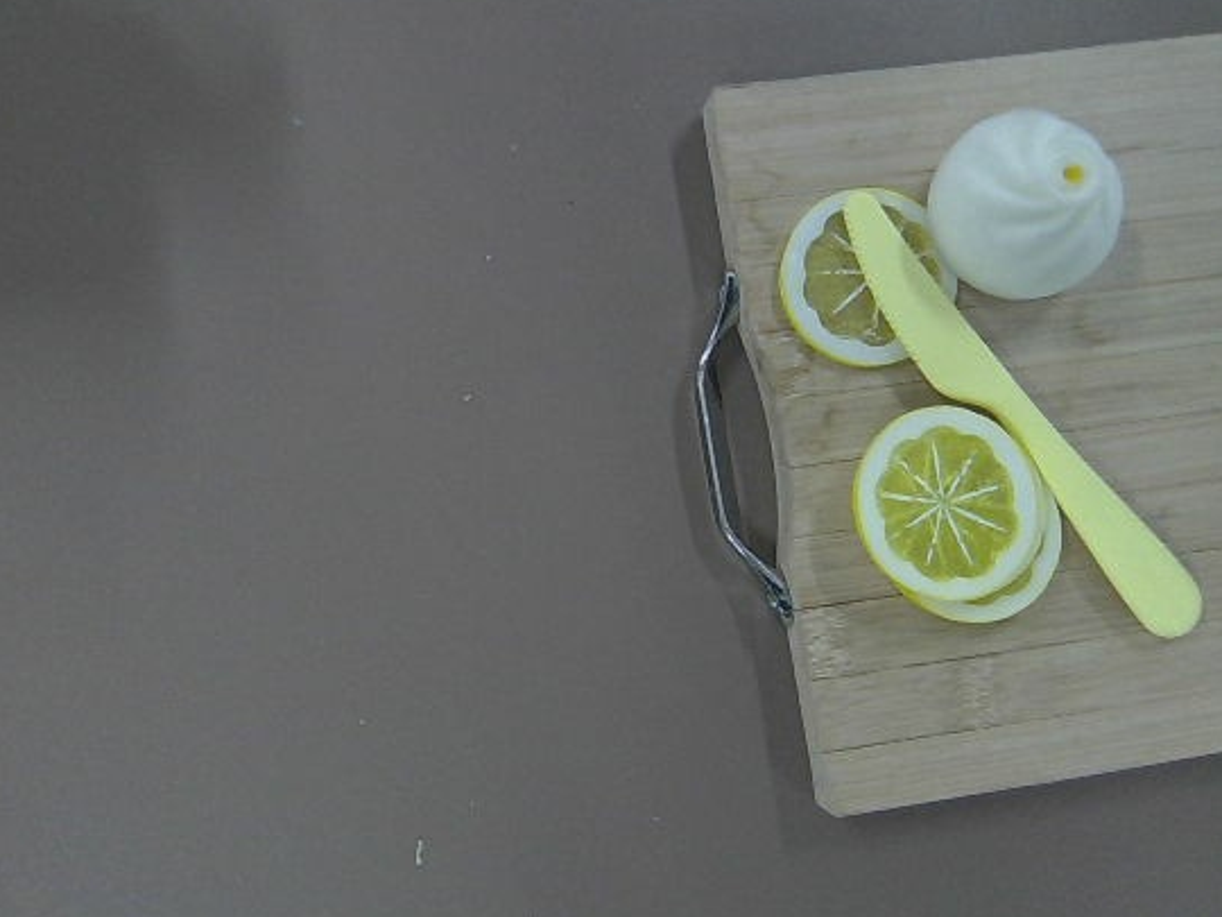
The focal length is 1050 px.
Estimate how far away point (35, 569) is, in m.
0.335
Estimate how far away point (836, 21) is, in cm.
37.3
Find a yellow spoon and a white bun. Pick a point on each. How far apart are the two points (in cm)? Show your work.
Yellow spoon: at (1014, 410), depth ≈ 33.3 cm
White bun: at (1028, 204), depth ≈ 31.4 cm
Difference across the image ≈ 6.1 cm
Depth difference = 33.3 - 31.4 = 1.9 cm
Straight-line distance = sqrt(difference across the image^2 + depth difference^2) = sqrt(6.1^2 + 1.9^2) = 6.4 cm
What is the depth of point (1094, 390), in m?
0.345
